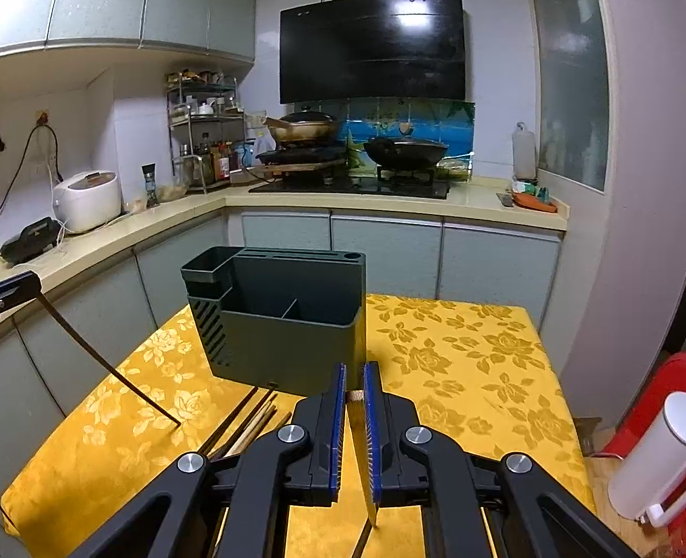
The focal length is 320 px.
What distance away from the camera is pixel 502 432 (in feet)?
0.976

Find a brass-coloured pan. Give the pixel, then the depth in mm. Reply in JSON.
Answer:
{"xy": [303, 126], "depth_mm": 1127}

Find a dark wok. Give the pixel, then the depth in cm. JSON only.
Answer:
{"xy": [405, 152], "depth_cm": 101.8}

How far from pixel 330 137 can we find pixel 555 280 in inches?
38.55

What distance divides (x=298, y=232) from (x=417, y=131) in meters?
0.734

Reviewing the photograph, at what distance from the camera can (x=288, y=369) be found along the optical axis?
1.181 ft

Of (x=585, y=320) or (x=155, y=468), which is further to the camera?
(x=585, y=320)

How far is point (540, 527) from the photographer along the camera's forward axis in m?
0.040

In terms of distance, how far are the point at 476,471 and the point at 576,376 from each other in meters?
0.871

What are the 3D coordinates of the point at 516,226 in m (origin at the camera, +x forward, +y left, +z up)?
(0.844, -0.507, 0.160)

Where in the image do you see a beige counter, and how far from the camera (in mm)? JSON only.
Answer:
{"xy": [399, 202], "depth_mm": 940}

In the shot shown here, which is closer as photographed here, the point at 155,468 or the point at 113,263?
the point at 155,468

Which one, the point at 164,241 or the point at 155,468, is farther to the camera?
the point at 164,241

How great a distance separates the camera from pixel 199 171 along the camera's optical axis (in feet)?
4.088

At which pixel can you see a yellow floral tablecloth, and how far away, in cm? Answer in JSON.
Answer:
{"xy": [442, 348], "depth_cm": 44.8}

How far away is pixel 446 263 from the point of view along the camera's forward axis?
0.966m

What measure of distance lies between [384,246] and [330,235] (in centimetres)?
18.3

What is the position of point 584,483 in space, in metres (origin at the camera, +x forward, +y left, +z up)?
(0.208, -0.247, -0.207)

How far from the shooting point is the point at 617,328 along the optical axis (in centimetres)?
58.2

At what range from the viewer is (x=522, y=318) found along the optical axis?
50.9 cm

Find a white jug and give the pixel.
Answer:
(663, 461)

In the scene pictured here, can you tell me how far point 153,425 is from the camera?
317 mm
